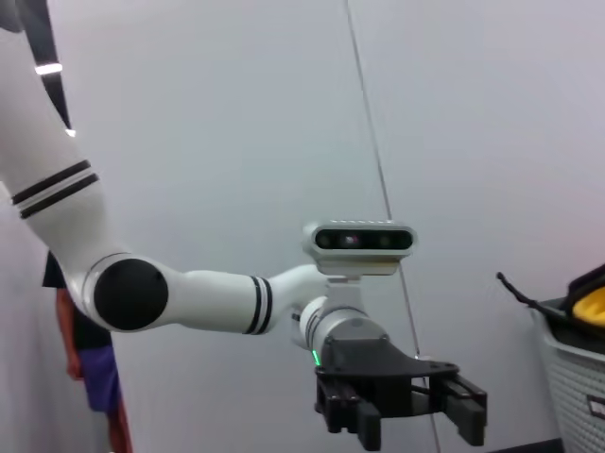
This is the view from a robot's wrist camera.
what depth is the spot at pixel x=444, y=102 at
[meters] 0.790 metres.
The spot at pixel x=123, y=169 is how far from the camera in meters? 0.753 metres.
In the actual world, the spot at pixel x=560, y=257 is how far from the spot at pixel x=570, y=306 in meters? 0.193 metres.
